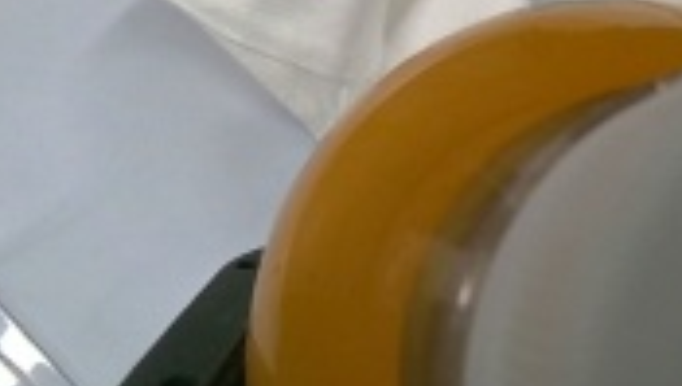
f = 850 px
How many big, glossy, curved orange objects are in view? Just one
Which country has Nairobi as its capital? Kenya
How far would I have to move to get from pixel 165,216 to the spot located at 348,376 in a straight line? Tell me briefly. 9.3 inches
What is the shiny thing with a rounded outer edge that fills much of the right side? I can't say for sure, but it looks like a thick, glossy orange ring around a pale grey middle, perhaps a roll of tape.
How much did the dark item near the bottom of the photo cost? The photo doesn't show its price, so I can't tell.
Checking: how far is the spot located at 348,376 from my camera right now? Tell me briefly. 3.2 inches, roughly.
